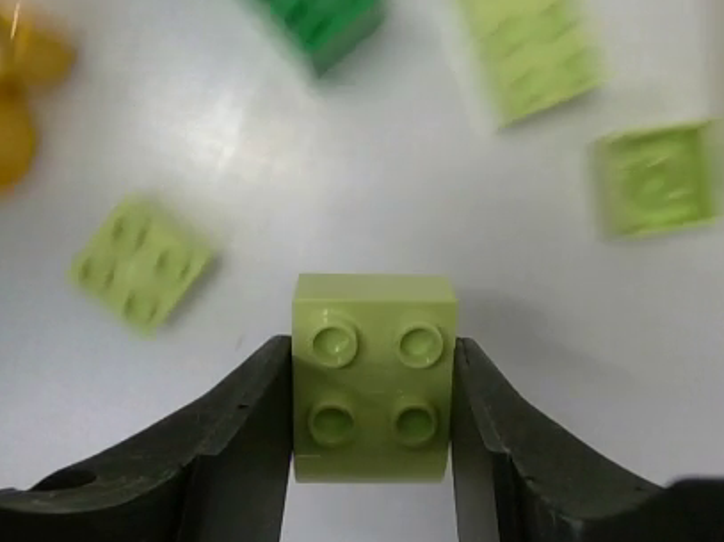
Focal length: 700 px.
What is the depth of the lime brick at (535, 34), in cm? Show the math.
True size ≈ 3.2 cm
Endpoints: (479, 55), (584, 16)
Size in the image = √((584 - 479)² + (55 - 16)²) = 112 px
Distance = focal length · true size / size in the image = 700 · 3.2 / 112 = 20.0 cm
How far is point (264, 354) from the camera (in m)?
0.129
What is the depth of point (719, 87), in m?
0.222
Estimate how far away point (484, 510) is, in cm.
8.1
